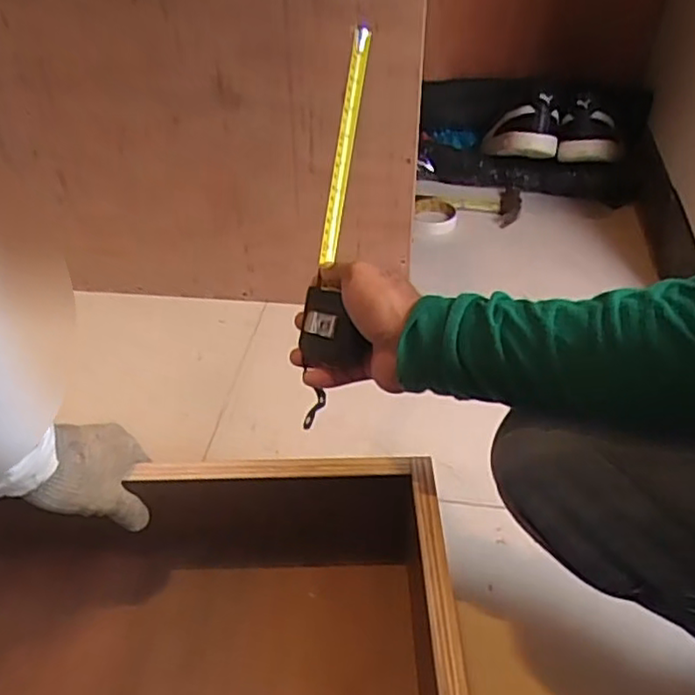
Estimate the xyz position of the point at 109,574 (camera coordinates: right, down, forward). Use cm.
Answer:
(-22.9, 21.9, 63.0)

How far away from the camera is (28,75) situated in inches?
30.40

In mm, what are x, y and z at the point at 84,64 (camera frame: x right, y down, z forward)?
(-303, -327, 755)

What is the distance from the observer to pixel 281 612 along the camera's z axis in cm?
59.1

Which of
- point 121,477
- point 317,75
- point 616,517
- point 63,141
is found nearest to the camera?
point 616,517

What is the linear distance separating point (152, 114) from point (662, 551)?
0.704m

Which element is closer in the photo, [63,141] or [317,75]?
[317,75]

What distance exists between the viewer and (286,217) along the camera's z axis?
865 millimetres

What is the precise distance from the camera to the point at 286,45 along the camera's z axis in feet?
2.309

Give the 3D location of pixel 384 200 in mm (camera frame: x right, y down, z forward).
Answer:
(47, -183, 818)

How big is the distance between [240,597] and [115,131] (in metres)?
0.572

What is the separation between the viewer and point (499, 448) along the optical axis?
18.18 inches

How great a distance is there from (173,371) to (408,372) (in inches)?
18.74

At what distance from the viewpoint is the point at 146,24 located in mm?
712

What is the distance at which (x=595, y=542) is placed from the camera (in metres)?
0.415

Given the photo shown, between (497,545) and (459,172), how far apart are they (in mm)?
736

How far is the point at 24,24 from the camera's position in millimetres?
732

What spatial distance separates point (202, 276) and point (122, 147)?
0.672 ft

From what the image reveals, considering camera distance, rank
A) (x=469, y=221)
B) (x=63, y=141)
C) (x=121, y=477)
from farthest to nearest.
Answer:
(x=469, y=221)
(x=63, y=141)
(x=121, y=477)

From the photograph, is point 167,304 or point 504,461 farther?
point 167,304

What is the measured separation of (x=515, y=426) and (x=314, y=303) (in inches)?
7.68

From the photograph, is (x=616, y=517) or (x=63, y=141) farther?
(x=63, y=141)

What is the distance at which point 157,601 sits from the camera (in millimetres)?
595
